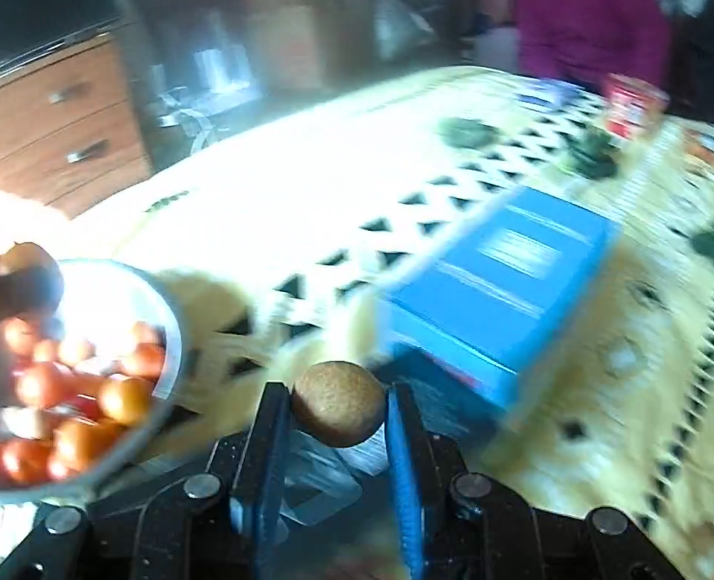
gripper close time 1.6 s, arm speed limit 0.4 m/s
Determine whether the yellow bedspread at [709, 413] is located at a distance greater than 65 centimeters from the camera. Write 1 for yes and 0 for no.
0
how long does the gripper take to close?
The gripper takes 1.6 s to close.
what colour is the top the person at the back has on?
The person's top is purple or magenta.
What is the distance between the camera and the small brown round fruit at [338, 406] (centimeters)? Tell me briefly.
About 11.3 centimeters from the camera.
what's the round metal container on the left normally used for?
It's normally used for holding or serving food.
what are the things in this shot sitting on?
They're on a surface covered by a pale yellow patterned cloth.
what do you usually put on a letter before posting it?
a stamp
